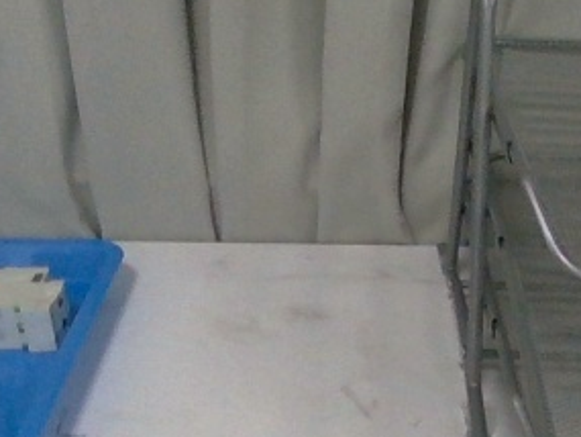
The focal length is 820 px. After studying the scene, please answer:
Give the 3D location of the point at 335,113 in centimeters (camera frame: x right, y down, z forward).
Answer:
(3.6, -8.2, 65.5)

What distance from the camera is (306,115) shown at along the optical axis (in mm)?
670

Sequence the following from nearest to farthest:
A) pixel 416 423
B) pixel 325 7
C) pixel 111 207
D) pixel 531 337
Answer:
pixel 531 337
pixel 416 423
pixel 325 7
pixel 111 207

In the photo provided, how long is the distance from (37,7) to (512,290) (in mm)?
421

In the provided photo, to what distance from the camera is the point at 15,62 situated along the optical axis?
66.5cm

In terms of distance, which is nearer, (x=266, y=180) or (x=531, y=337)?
(x=531, y=337)

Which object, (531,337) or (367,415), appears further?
(367,415)

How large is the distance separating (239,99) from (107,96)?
105 millimetres

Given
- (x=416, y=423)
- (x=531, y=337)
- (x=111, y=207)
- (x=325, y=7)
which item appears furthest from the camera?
(x=111, y=207)

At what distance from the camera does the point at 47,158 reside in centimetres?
70.3

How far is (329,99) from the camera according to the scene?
650 millimetres

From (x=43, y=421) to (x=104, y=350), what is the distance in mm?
112

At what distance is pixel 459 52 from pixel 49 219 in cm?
37.8

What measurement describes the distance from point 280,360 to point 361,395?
0.07m

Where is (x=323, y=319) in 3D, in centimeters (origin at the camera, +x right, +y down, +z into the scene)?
(2.6, 7.8, 62.6)

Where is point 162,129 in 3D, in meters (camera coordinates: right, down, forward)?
(-0.103, -0.071, 0.678)

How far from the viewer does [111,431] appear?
1.666ft

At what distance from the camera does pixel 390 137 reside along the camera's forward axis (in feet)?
2.17

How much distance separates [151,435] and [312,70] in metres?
0.31

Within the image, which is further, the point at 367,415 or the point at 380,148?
the point at 380,148

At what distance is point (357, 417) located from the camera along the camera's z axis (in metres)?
0.52

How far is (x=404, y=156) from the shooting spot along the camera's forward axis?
68.2 cm

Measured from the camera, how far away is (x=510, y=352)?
1.552 ft
